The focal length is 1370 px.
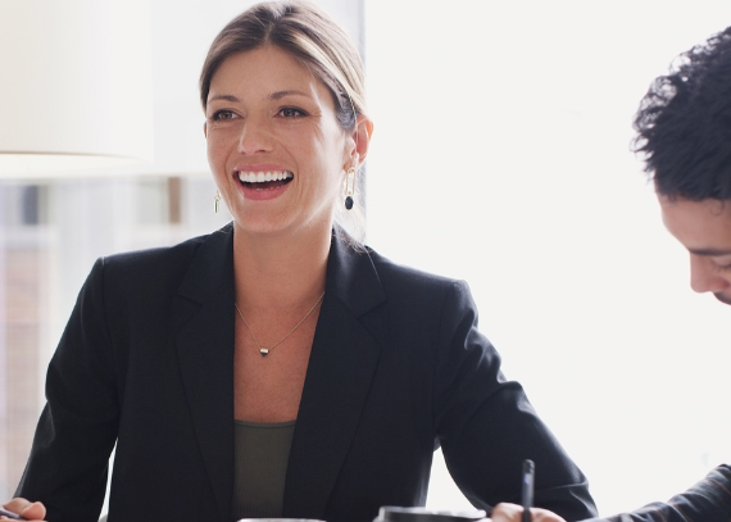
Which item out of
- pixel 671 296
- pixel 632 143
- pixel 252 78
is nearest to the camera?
pixel 632 143

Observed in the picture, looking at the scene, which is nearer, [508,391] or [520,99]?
[508,391]

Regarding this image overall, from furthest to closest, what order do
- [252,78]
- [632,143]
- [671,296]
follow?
[671,296] > [252,78] > [632,143]

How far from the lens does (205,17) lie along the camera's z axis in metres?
3.51

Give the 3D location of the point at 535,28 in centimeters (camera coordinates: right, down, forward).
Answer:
(42, -57, 348)

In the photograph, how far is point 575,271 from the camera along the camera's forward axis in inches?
137

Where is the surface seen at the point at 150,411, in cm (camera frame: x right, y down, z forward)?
(-36, 25, 227)

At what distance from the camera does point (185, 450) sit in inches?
88.2

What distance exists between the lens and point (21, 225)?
3620mm

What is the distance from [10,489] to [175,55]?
124 centimetres

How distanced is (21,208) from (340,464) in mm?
1737

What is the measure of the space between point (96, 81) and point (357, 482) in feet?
2.97

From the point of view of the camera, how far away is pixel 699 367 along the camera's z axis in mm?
3437

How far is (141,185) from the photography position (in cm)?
357

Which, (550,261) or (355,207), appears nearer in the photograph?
(355,207)

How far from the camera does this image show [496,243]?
348cm

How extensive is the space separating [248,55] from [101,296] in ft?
1.62

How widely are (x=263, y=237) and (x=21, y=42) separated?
1.86 feet

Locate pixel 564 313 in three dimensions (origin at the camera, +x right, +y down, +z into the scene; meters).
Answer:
(0.50, 0.13, 3.50)

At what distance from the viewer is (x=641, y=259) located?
11.3ft

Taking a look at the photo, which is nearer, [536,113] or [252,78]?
[252,78]

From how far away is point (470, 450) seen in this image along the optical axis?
7.39 feet

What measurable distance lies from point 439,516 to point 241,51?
1256 millimetres
